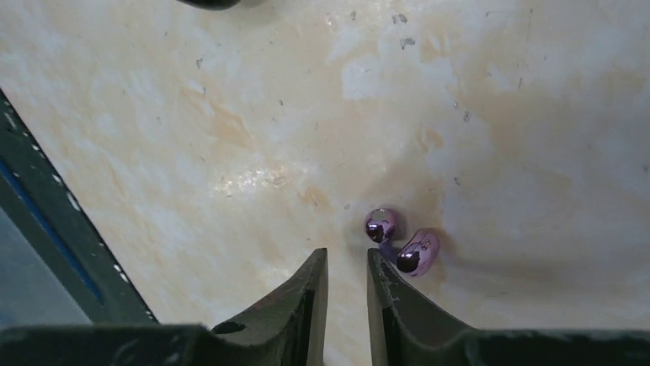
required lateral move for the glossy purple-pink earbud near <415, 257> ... right
